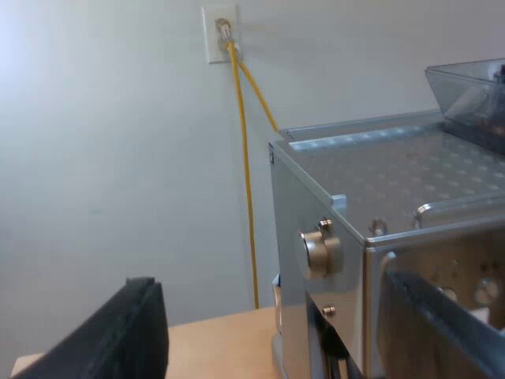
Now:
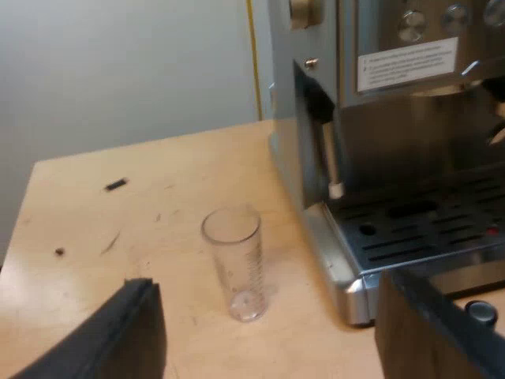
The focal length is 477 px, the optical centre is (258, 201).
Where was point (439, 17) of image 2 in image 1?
[470, 291]
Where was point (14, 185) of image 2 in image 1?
out of view
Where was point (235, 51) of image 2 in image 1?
[233, 222]
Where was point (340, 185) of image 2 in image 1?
out of view
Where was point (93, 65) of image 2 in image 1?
[91, 235]
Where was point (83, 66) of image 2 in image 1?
[80, 236]
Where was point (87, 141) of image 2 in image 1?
[75, 310]
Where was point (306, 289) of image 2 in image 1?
out of view
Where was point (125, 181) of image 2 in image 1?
out of view
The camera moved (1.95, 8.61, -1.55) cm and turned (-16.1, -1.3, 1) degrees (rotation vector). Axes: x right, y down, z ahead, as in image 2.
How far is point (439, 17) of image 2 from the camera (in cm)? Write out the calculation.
In image 1: (470, 291)
Lens distortion: small
Without the rotation = (470, 291) rotated by (16.1, 1.3, -1) degrees = (481, 152)
Shift in y = 152 - 17 = 135 px
Pixels from centre = 152 - 201 = -49 px
Depth = (focal length * move down - pixels from centre * move ahead) / shift = (477 * 8.61 - (-49) * (-1.55)) / 135 = (4106.97 - 75.95) / 135 = 4031.02 / 135 = 29.9 cm
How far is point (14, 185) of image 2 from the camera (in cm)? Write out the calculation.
In image 1: out of view, so can't triangulate
Depth by eye ~ 124.4 cm
